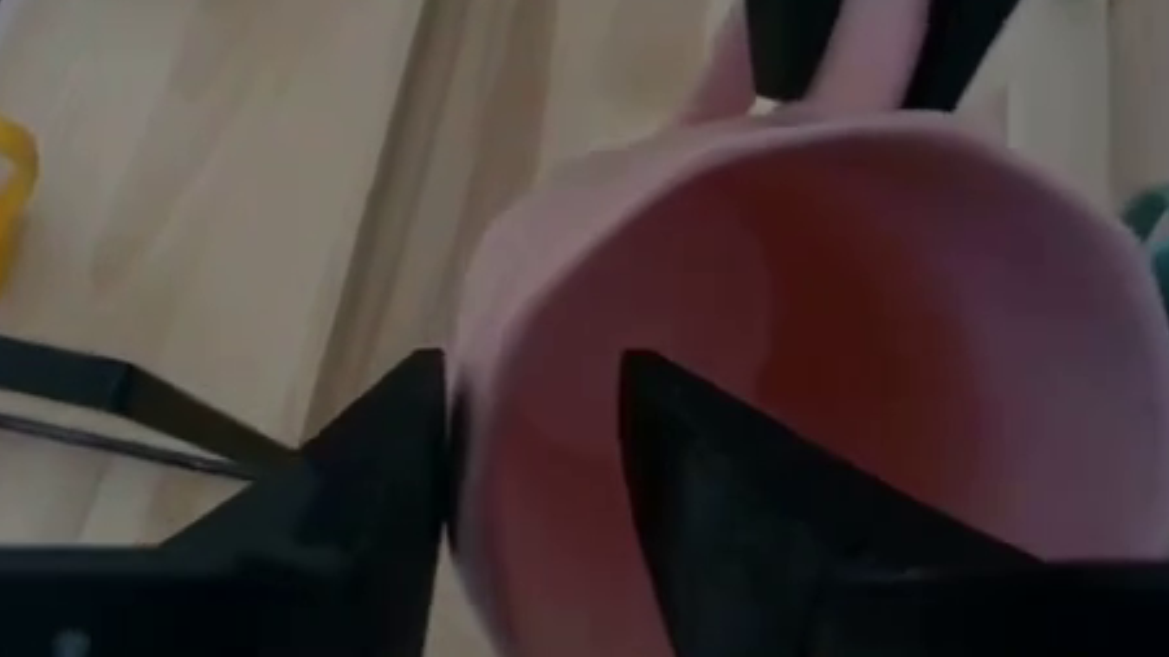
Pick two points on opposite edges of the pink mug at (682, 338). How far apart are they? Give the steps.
Real size: about 7.8 cm
Edge pixels: (458, 409), (1093, 211)
Apparent size = sqrt((1093 - 458)^2 + (409 - 211)^2) = 665 px
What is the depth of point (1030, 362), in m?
0.12
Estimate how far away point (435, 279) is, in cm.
36.8
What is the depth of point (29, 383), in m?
0.17
